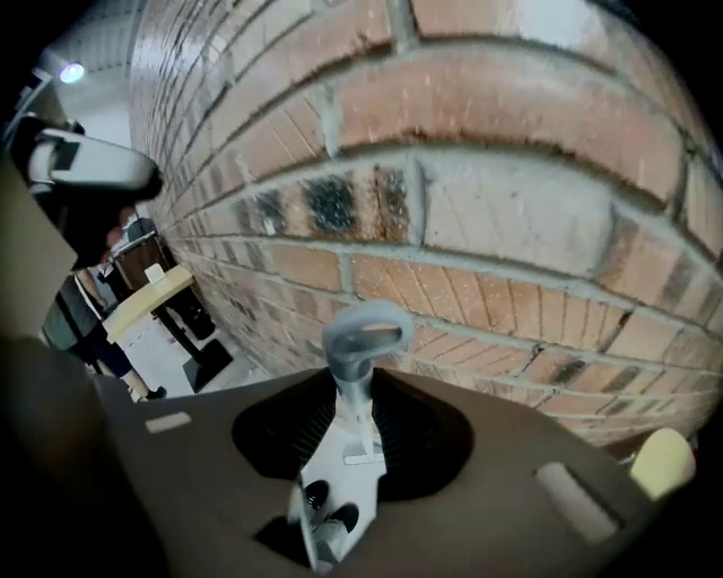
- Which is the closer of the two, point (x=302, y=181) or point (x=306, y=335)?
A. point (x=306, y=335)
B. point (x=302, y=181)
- B.
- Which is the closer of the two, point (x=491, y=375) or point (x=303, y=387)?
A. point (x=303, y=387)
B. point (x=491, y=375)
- A.
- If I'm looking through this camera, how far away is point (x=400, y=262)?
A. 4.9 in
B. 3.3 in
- A.
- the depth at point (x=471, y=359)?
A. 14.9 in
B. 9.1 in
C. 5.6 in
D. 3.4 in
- C.
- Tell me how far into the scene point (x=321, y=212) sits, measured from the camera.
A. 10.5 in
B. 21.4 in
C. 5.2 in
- C.
